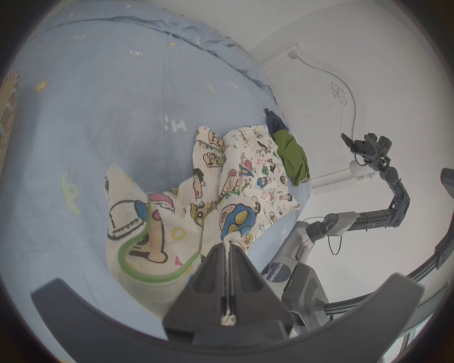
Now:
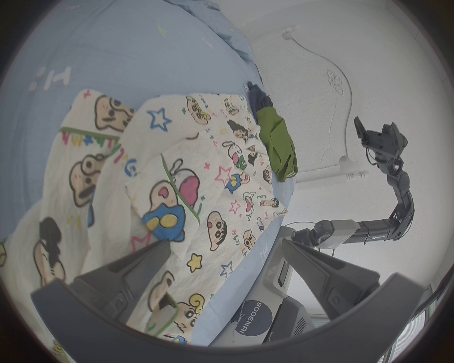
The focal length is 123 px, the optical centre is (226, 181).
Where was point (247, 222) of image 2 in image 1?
[271, 207]
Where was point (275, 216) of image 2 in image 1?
[291, 209]
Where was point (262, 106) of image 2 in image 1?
[277, 129]
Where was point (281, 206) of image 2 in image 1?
[295, 201]
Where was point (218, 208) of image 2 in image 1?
[256, 195]
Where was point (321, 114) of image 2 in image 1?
[329, 125]
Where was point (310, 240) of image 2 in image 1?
[320, 229]
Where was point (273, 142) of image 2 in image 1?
[287, 156]
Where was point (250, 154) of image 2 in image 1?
[270, 165]
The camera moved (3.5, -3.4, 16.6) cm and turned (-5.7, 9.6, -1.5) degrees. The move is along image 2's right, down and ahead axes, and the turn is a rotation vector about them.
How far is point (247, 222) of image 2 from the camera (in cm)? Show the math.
Match in image 1: (271, 207)
Lens distortion: small
With the camera's turn undone = (271, 207) rotated by (5.7, -9.6, 1.5) degrees = (248, 194)
Parallax in y = 194 − 222 = -28 px
Pixels from centre = 194 − 181 = 13 px
Depth = (focal length × move down − pixels from centre × move ahead) / parallax = (123 × (-3.4) − 13 × 16.6) / (-28) = (-418.2 − 215.8) / (-28) = -634 / (-28) = 22.6 cm
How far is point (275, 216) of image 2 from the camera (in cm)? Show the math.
Match in image 1: (291, 209)
Lens distortion: too large to triangulate
Depth ≈ 34.9 cm
